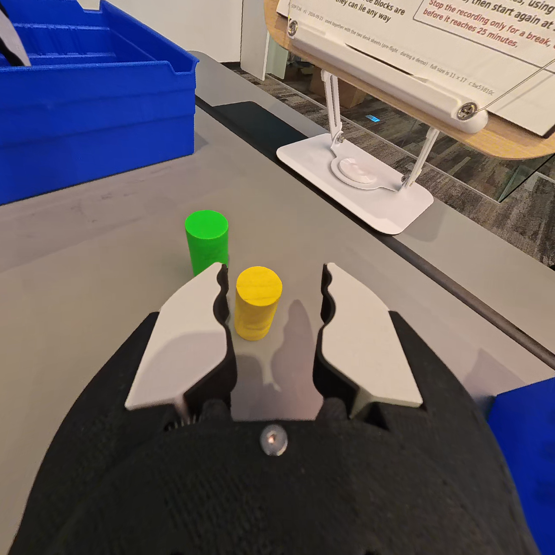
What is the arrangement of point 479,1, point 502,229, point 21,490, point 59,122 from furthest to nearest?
point 502,229
point 59,122
point 479,1
point 21,490

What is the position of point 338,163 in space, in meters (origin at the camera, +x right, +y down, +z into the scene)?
(0.096, -0.179, 0.366)

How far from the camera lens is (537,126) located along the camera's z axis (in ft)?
0.557

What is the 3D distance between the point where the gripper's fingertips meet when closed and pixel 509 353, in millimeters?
258

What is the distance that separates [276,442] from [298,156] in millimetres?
390

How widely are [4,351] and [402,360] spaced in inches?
9.31

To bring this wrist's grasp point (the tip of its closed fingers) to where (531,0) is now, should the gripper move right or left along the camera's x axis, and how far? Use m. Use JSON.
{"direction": "right", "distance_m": 0.174}

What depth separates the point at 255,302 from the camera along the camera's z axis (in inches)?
5.59

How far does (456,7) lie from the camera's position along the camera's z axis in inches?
7.02

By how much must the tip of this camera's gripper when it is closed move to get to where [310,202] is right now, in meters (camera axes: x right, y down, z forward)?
(0.045, -0.093, 0.165)

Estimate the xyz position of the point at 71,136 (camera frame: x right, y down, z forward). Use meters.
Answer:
(-0.191, -0.131, 0.216)

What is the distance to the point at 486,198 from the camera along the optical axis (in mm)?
2041

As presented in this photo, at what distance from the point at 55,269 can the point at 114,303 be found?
0.061 m

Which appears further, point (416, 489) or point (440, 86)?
point (440, 86)

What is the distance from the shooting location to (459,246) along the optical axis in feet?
1.037

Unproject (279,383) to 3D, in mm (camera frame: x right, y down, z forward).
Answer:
(2, 80, 175)

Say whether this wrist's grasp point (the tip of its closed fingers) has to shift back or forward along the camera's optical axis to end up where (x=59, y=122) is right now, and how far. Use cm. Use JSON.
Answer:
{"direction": "forward", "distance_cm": 5.8}

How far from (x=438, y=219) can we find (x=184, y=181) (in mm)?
359

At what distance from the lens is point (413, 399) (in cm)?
6.2

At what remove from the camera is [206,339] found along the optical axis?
0.079 m

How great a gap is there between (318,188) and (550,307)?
0.319 meters

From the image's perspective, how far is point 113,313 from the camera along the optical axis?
18.2cm

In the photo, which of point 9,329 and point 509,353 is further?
point 509,353

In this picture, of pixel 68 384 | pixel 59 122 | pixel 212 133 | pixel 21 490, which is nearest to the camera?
pixel 21 490

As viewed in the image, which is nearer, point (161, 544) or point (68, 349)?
point (161, 544)

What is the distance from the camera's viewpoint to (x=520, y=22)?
16.3cm

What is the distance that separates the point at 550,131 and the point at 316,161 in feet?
0.827
